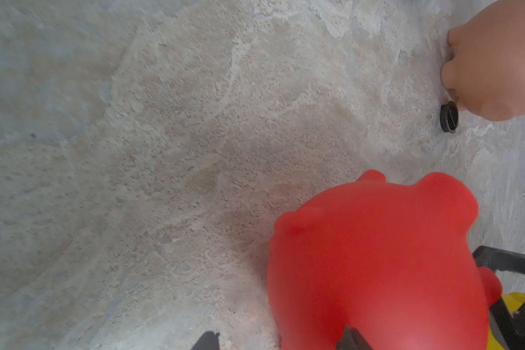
Find the depth of the red piggy bank near column 373, row 265. Give it in millimeters. A rough figure will do. Answer in a sentence.

The red piggy bank near column 373, row 265 has a depth from the camera of 103 mm.

Left or right: which way must the jaws travel to line up with the red piggy bank near column 373, row 265? Answer in a sentence.

In the photo, the red piggy bank near column 373, row 265 is found to the right of the gripper.

In the wrist cam view, is the red piggy bank near column 373, row 265 up or down from where the gripper points, and by how much? Give it in millimeters. A rough figure will do. Answer in a sentence.

Measured in the wrist cam image, the red piggy bank near column 373, row 265's vertical distance from the end effector's aim line is 17 mm up.

